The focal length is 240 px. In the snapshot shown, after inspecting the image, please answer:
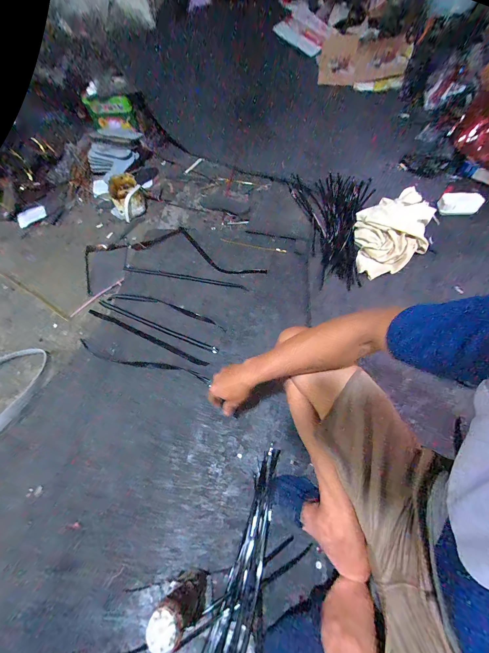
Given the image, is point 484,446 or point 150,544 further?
point 150,544

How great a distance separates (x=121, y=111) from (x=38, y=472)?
1577 millimetres

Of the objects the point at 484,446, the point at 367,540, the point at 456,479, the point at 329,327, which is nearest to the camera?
the point at 484,446

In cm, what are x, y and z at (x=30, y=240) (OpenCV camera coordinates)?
(-91.6, -36.9, 104.6)

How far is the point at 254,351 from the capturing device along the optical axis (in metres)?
0.741

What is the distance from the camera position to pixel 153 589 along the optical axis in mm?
491

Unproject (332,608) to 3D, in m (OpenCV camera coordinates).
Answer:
(0.150, 0.483, 0.420)

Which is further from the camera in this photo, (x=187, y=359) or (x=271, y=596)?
(x=187, y=359)

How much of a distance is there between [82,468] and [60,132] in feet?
5.186

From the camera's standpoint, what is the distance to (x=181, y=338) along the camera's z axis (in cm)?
76.8

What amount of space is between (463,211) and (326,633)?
120.1cm

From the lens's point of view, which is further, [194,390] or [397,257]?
[397,257]

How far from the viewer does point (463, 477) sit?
24.3cm

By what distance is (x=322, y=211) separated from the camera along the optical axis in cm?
87.5

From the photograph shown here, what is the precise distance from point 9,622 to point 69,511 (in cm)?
17.3

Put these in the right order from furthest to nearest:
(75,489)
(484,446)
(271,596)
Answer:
(75,489) → (271,596) → (484,446)

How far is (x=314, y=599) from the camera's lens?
0.475 m

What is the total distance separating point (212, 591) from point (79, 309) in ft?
2.883

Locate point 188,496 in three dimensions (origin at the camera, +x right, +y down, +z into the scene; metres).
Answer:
(-0.131, 0.399, 0.575)

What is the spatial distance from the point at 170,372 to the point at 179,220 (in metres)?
0.699

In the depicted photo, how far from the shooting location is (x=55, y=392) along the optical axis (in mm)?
726

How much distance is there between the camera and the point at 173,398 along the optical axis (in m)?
0.684

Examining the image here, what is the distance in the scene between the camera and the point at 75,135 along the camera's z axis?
1286 mm
